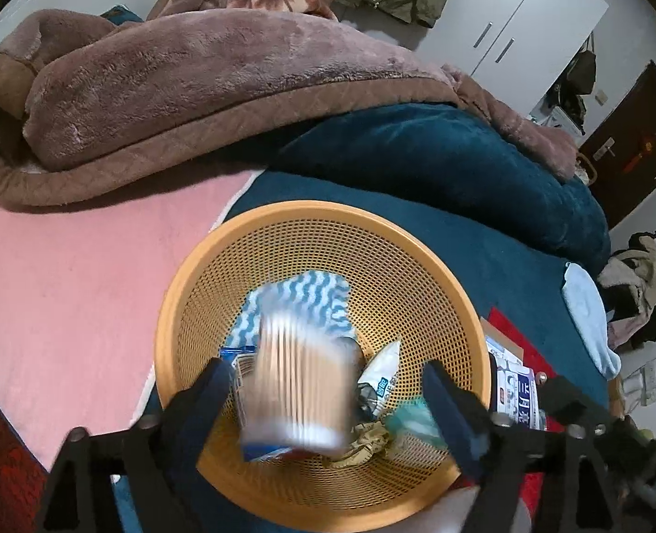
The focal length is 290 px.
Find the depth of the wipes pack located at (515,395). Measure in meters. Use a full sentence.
Along the camera's viewing axis, the wipes pack located at (515,395) is 0.206 m out.
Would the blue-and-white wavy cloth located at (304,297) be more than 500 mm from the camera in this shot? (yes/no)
no
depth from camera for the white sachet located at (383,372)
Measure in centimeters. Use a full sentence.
The camera is separated from the white sachet located at (383,372) by 24.8 cm.
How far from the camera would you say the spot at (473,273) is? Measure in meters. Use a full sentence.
The spot at (473,273) lies at roughly 0.471 m from the camera.
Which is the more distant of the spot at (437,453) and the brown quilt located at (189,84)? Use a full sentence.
Of the spot at (437,453) and the brown quilt located at (189,84), the more distant from the viewpoint is the brown quilt located at (189,84).
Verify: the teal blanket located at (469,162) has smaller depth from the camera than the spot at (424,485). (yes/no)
no
